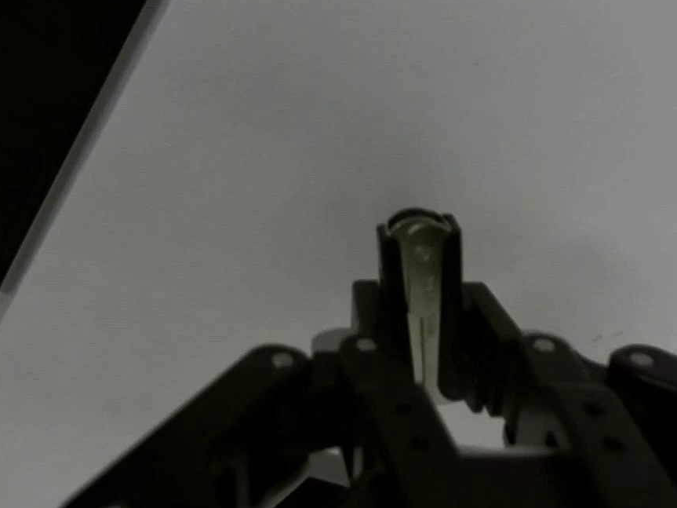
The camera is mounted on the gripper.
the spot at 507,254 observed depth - 20cm.
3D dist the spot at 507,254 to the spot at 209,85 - 11cm.
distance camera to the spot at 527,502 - 9cm.
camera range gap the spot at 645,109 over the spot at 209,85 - 3cm.
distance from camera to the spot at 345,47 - 14cm.
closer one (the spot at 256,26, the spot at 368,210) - The spot at 256,26.
